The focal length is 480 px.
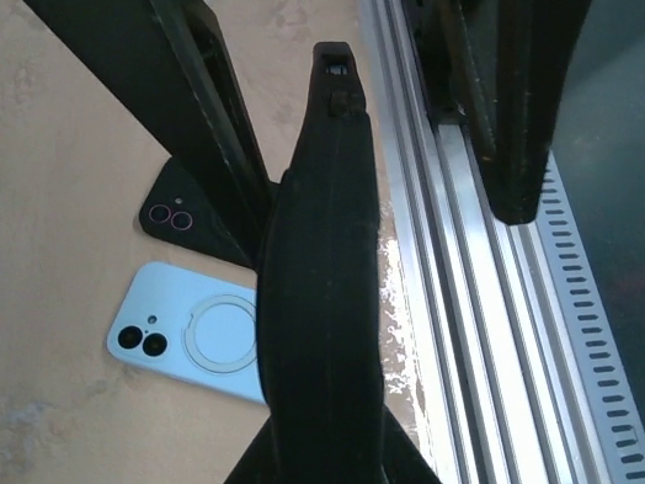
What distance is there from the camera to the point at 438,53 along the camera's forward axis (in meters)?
0.486

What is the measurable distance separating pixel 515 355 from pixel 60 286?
1.141 feet

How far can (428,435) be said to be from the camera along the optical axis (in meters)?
0.339

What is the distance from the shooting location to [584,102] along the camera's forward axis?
0.508 meters

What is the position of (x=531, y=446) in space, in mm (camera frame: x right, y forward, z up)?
(154, 345, -150)

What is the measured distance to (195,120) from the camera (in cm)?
8.7

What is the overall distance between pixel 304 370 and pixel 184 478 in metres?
0.302

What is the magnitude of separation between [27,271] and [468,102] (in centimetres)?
34.5

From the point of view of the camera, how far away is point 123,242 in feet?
1.206

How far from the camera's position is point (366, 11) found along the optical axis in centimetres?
52.0

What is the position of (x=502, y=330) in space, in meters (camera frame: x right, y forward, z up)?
(0.145, 0.383, -0.071)

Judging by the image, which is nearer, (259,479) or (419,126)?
(259,479)

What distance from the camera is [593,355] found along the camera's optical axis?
0.382 meters

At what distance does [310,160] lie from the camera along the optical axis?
0.221 ft

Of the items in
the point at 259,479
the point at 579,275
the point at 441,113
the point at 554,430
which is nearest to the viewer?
the point at 259,479

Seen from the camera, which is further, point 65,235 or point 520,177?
point 65,235

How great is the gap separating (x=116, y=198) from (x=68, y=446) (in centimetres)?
18.4

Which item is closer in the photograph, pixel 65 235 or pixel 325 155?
pixel 325 155

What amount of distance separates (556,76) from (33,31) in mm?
497

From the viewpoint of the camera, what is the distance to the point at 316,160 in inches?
2.66

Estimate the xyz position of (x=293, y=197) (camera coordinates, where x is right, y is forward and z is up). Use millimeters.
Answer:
(-4, 61, 6)

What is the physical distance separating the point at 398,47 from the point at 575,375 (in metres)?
0.356

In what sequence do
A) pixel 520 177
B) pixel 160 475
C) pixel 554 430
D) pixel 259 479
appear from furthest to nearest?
pixel 554 430 > pixel 160 475 > pixel 520 177 > pixel 259 479
